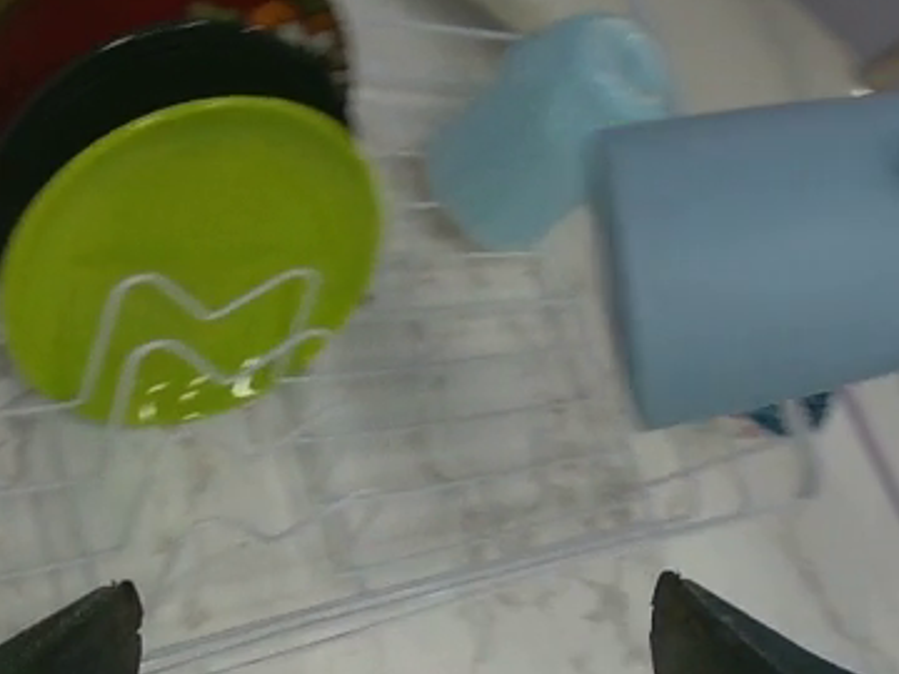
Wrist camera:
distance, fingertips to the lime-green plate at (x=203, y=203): 9.1 in
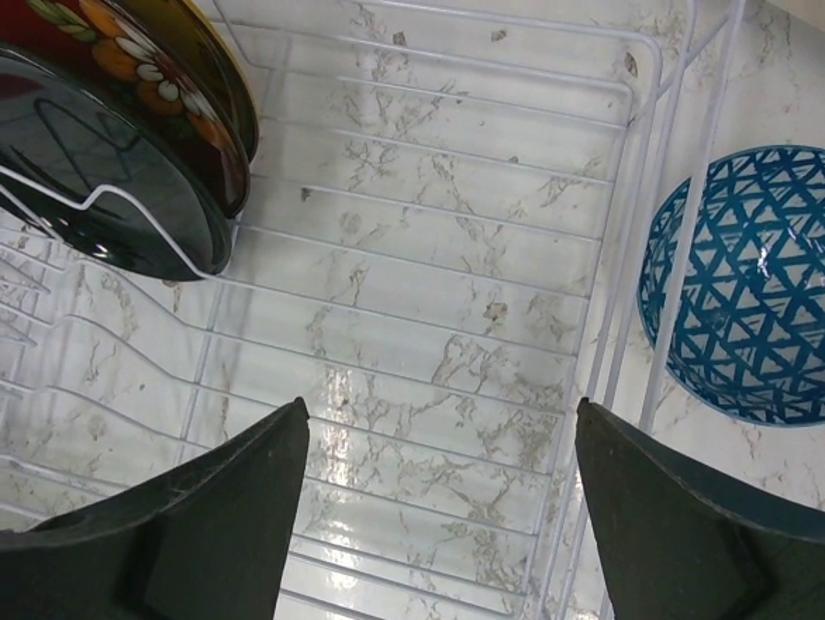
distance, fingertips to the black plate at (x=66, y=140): 7.8 in
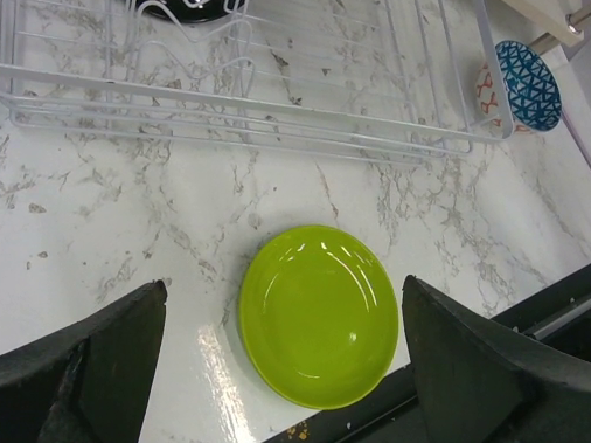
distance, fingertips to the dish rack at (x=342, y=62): 15.6 in
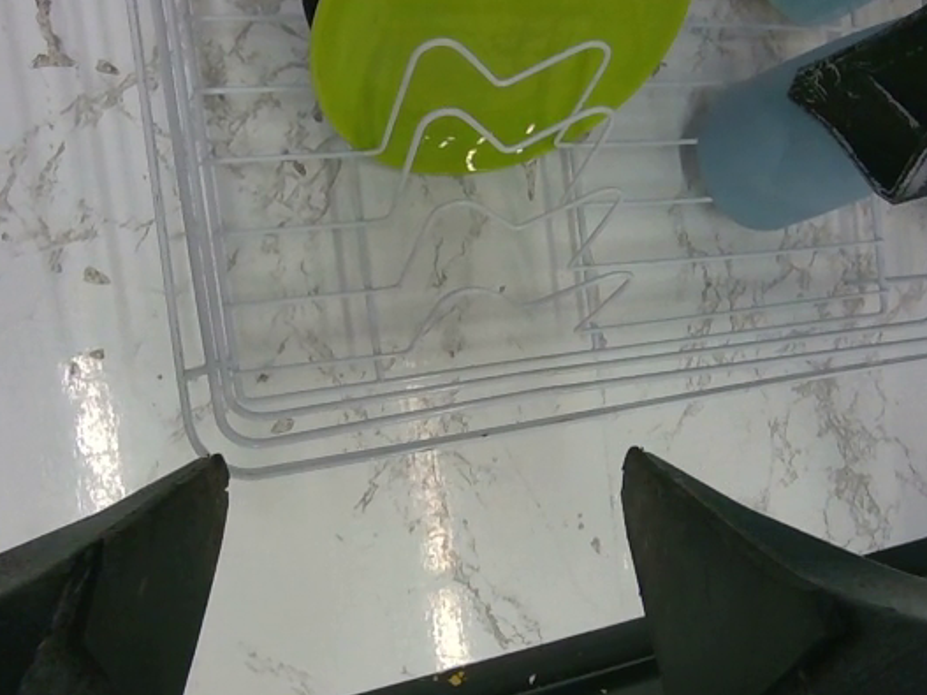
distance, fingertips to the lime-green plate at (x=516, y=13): 7.4 in
